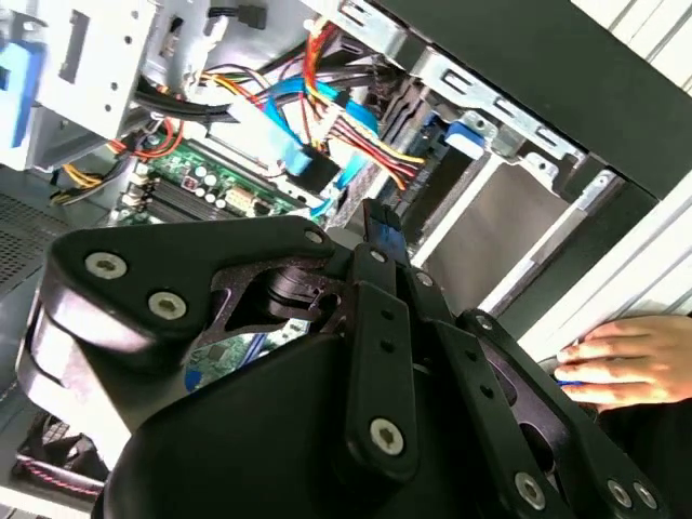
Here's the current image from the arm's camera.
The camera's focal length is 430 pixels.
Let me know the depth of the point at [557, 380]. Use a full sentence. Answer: From the viewpoint of this photo, the point at [557, 380] is 0.439 metres away.
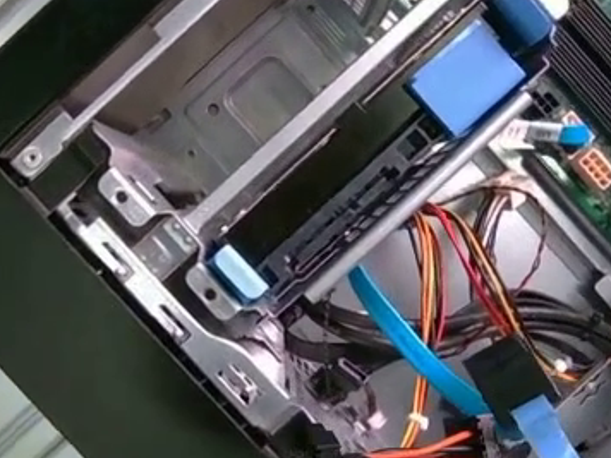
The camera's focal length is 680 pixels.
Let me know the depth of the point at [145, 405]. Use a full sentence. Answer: From the viewpoint of this photo, the point at [145, 405] is 0.173 metres away.
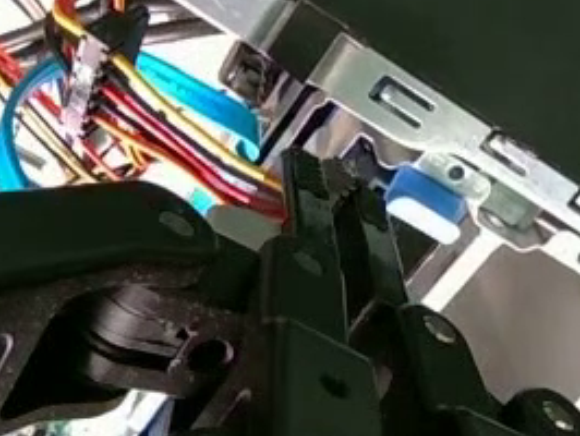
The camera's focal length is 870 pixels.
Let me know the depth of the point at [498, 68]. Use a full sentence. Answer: From the viewpoint of this photo, the point at [498, 68] is 0.155 metres away.
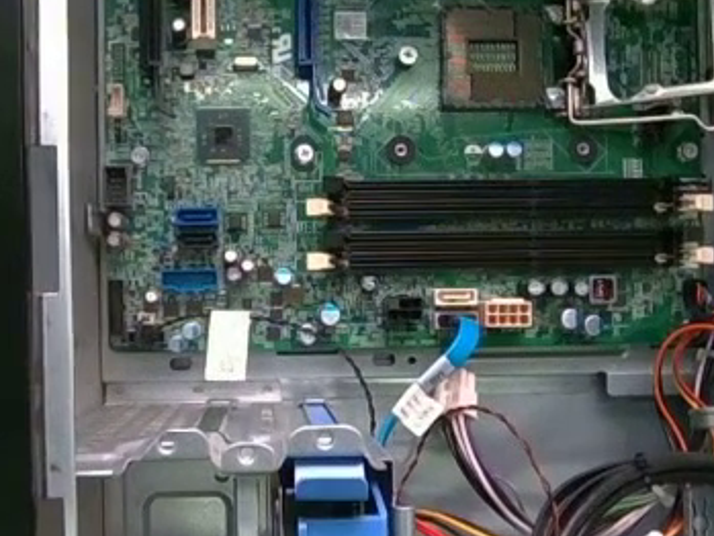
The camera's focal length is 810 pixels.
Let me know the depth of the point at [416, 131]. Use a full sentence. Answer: From the viewpoint of this photo, the point at [416, 131] is 0.335 metres away.
